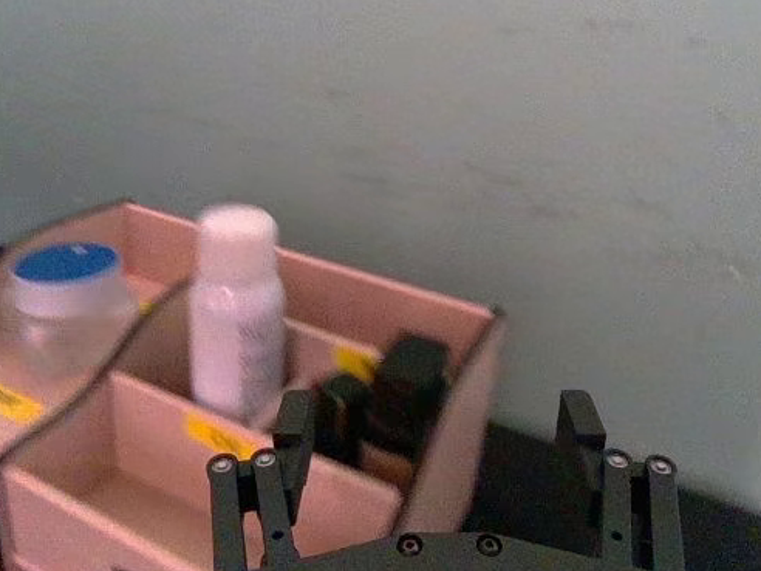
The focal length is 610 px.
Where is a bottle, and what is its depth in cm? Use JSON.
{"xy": [237, 293], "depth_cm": 27.2}
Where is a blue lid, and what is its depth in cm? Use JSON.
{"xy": [73, 262], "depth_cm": 32.9}
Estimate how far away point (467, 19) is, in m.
0.39
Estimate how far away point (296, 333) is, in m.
0.32
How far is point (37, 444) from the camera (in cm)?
26.8
